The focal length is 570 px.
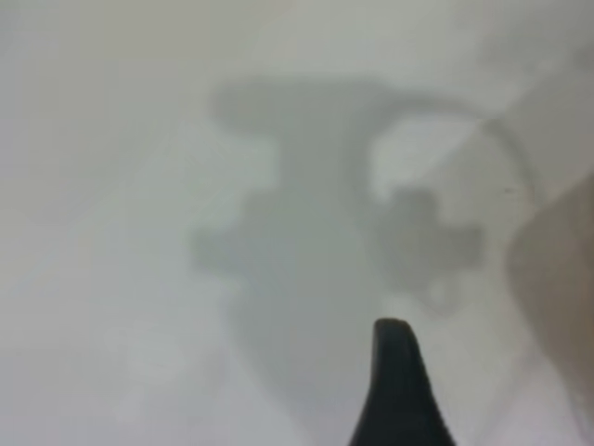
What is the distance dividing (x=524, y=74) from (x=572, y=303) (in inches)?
5.14

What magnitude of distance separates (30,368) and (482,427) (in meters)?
0.268

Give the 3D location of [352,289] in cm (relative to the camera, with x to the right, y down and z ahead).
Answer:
(2.8, 3.4, 32.7)

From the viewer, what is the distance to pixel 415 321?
329 millimetres

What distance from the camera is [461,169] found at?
12.42 inches

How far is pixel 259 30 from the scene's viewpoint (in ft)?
1.006

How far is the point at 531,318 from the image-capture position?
12.88 inches

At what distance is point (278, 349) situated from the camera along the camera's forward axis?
33.4 cm

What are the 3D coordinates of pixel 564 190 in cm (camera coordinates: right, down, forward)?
(14.3, -2.2, 31.5)

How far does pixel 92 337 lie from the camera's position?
0.335m

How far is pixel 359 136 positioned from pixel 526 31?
103mm

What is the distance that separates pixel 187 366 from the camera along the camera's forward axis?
0.336 m

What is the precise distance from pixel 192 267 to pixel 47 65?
0.135 metres

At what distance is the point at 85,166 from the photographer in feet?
1.050

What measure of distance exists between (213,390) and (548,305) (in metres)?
0.200

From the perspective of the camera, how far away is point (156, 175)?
12.59 inches

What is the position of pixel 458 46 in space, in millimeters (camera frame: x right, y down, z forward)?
(83, -98, 306)

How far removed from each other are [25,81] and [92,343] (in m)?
0.152
